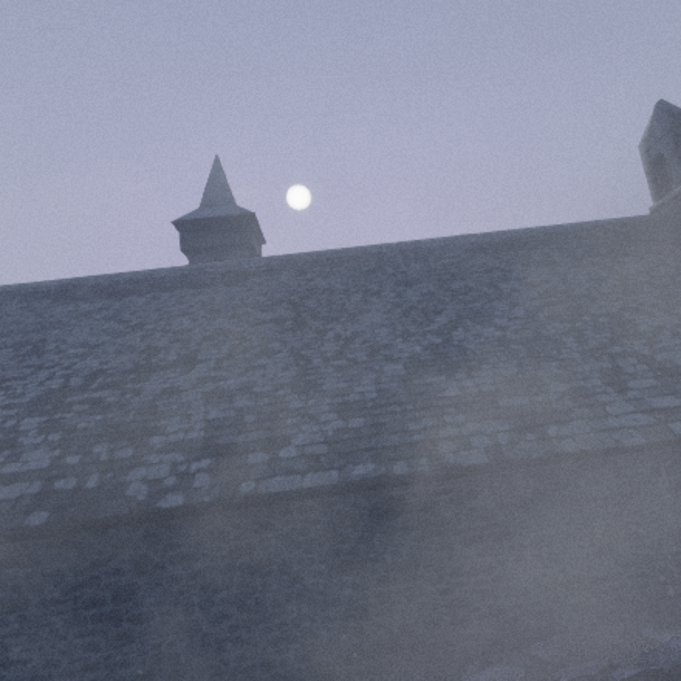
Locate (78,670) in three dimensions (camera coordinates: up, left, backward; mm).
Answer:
(-4813, 3809, -7870)

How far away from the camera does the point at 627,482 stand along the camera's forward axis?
810 centimetres

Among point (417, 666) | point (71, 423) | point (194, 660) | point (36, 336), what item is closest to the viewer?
point (417, 666)

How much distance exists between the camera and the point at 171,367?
36.7 feet

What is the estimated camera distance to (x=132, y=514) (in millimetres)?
7989

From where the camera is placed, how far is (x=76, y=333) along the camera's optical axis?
515 inches

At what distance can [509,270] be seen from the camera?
1335 cm

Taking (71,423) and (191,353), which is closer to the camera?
(71,423)

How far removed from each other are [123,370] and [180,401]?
211 cm

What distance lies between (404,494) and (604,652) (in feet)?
11.3

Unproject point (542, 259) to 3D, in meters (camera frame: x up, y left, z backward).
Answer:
(2.34, -5.81, -13.70)

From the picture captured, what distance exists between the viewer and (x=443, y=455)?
8252mm

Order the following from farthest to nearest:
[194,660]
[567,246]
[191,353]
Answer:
[567,246]
[191,353]
[194,660]

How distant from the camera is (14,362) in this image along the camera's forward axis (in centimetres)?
1219

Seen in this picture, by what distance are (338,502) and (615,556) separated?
4549mm

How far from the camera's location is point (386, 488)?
8009 mm

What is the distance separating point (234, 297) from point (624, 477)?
10.1 metres

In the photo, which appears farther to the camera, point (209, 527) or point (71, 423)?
point (71, 423)

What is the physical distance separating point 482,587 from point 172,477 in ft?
17.3

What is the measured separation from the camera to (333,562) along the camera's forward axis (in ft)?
26.3

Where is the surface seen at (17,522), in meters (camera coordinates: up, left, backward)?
(-2.75, 4.90, -8.13)

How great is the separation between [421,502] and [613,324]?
6262 mm

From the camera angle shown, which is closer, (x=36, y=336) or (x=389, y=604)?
(x=389, y=604)
